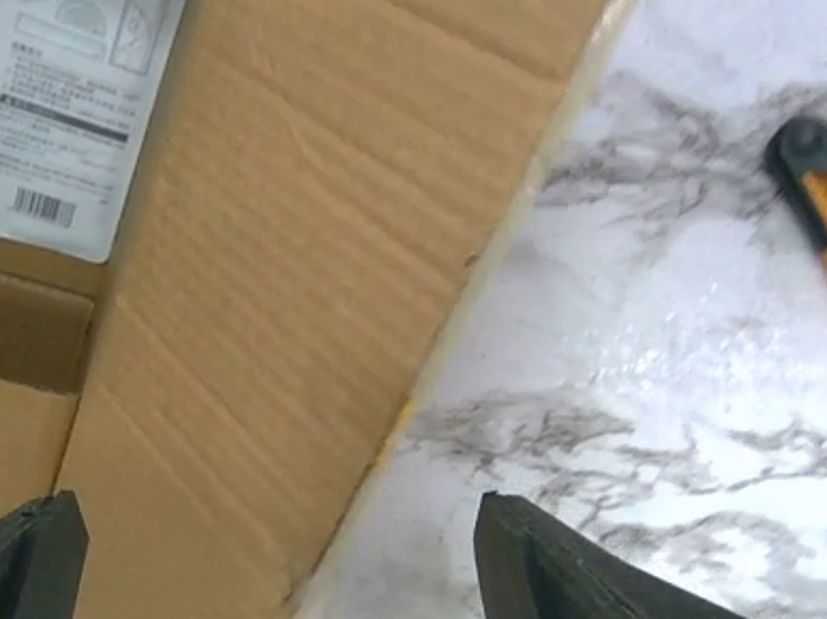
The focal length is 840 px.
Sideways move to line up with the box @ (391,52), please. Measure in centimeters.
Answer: 2.5 centimeters right or so.
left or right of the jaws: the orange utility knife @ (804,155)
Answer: My answer: right.
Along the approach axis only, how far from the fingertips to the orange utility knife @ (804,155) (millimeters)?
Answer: Around 225 millimeters forward.
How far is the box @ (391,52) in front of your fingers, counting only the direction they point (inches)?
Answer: 4.0 inches from the fingertips.
